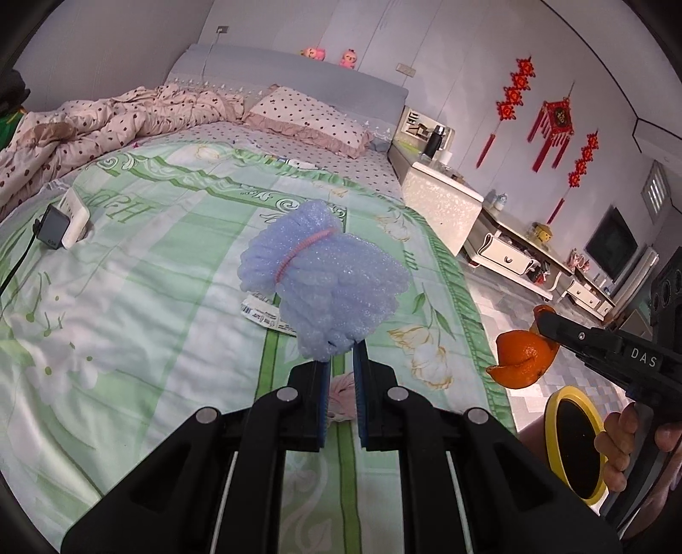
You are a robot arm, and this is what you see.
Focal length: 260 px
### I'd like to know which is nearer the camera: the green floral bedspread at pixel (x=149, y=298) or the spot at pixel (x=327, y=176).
the green floral bedspread at pixel (x=149, y=298)

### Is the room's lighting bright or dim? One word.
Bright

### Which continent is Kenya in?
Kenya is in Africa.

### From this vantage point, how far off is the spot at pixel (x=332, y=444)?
~8.4 in

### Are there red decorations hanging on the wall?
Yes, red decorations with tassels are hanging on the wall.

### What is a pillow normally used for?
A pillow is normally used to support the head while resting or sleeping.

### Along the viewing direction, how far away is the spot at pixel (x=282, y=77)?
~58.5 in

